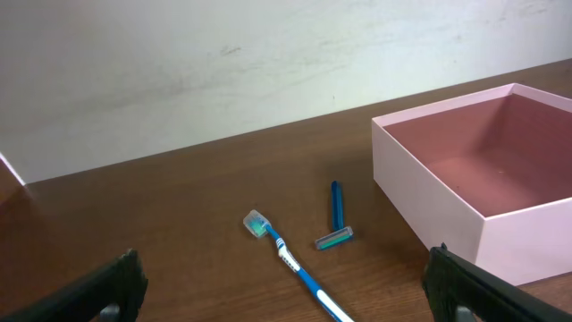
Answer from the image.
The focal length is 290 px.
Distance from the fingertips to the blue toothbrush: 26.5 cm.
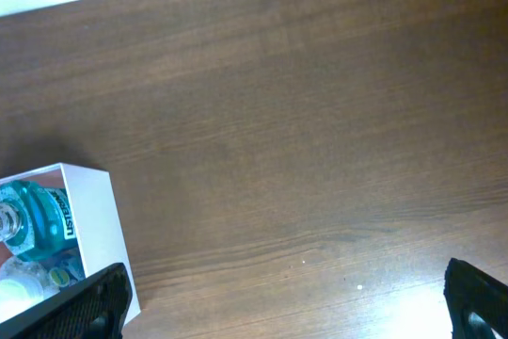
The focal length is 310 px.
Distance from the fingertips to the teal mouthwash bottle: 29.4 cm.
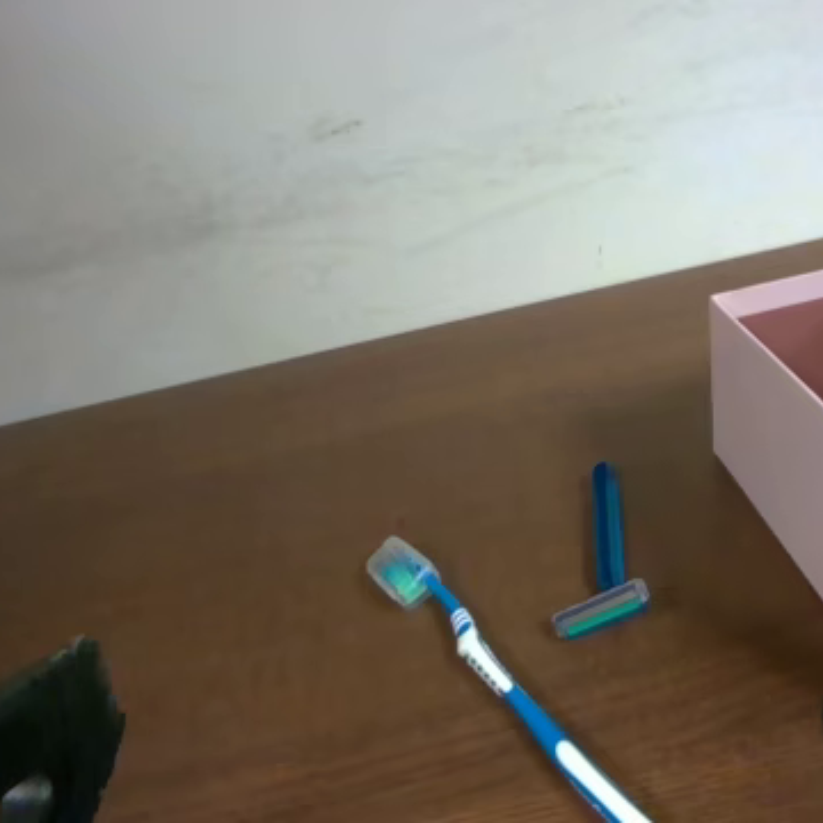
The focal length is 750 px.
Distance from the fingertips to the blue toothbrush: 26.4 cm.
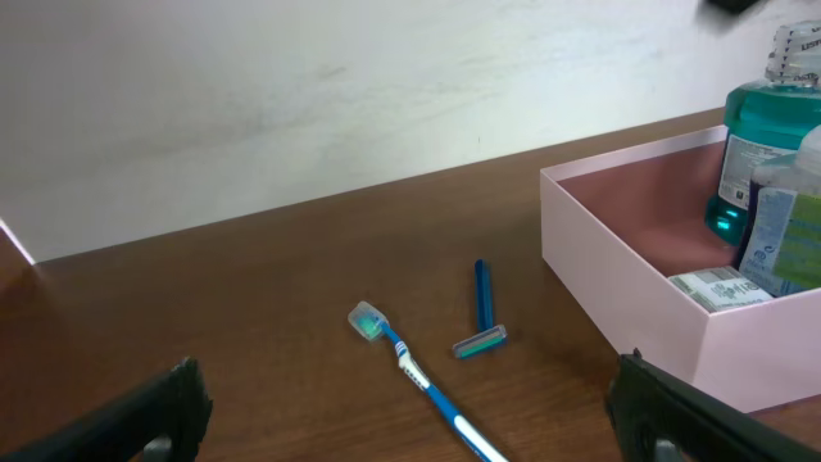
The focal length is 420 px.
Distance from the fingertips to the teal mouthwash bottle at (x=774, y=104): 35.2 cm.
